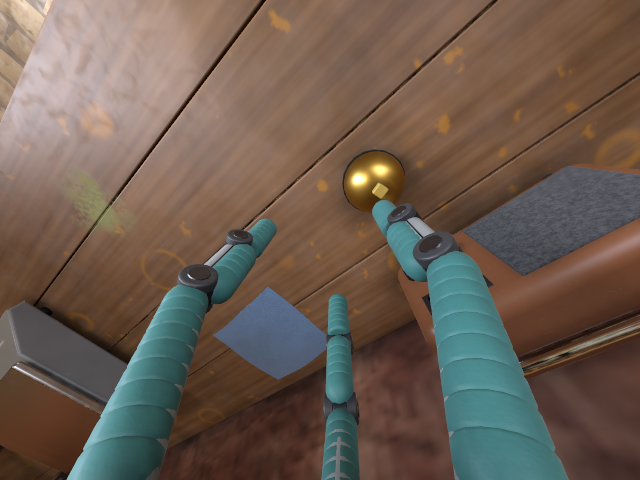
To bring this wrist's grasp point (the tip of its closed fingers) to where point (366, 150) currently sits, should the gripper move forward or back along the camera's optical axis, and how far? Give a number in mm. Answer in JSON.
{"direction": "forward", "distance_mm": 131}

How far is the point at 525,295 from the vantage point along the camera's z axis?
0.663 feet

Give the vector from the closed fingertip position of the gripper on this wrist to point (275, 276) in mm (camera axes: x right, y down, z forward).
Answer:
(-83, 51, 223)

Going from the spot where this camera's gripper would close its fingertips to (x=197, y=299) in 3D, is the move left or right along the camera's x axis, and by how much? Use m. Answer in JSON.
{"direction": "left", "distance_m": 0.052}

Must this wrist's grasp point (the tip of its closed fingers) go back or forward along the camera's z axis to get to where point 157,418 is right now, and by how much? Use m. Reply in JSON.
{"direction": "back", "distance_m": 0.114}

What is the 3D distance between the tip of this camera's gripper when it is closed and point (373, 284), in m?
0.243

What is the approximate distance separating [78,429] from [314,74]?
0.750m

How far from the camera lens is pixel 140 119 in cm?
29.8

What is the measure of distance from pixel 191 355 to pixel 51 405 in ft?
2.025

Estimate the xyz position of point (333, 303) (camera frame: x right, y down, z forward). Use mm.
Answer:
(11, 52, 183)

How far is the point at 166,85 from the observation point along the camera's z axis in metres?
0.280

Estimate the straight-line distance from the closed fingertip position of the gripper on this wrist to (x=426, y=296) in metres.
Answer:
0.166

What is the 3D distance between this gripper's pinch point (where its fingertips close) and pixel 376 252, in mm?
211

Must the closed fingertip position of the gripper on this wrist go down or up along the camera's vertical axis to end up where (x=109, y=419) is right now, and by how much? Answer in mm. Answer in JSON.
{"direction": "down", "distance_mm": 28}

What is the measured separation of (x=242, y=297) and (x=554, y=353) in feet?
1.327

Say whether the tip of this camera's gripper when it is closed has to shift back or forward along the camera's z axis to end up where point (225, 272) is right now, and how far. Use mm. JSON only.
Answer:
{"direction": "back", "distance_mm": 65}

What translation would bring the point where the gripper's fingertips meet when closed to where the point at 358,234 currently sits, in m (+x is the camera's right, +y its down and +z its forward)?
(0.053, -0.020, 0.182)

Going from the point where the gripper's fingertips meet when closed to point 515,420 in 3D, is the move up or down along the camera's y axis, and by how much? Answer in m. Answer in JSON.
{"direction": "down", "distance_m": 0.018}

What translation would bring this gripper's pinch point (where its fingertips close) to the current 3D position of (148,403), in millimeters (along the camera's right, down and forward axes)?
(-47, 27, -113)

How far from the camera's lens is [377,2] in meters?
0.238
